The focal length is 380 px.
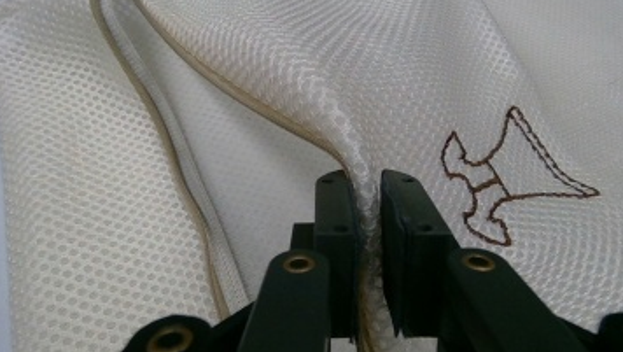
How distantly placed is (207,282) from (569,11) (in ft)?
0.979

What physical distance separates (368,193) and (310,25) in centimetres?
11.4

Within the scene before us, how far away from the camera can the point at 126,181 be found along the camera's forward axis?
150 millimetres

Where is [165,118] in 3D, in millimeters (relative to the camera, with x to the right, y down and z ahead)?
(-65, -26, 173)

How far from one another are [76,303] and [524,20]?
0.991ft

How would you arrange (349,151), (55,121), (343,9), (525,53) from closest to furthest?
(349,151) < (55,121) < (343,9) < (525,53)

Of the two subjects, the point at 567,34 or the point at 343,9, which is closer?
the point at 343,9

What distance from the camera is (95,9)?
0.176 metres

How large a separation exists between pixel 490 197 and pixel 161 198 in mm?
144

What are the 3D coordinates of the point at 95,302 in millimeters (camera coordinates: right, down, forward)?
(-62, 36, 112)

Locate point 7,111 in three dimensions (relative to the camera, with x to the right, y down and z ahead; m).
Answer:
(-0.125, -0.027, 0.163)

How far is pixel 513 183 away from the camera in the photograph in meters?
0.180

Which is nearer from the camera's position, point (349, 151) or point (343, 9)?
point (349, 151)

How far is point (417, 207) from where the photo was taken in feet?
0.270

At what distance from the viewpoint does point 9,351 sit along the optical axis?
143mm

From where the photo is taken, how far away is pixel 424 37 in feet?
0.654

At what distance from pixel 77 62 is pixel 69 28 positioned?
0.053 feet

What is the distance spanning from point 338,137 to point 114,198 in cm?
8.7

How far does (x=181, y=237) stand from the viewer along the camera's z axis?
0.448 ft

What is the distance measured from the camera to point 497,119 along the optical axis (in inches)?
7.67

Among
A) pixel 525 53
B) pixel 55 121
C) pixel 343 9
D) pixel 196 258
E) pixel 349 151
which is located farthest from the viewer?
pixel 525 53

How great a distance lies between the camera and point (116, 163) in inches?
6.08
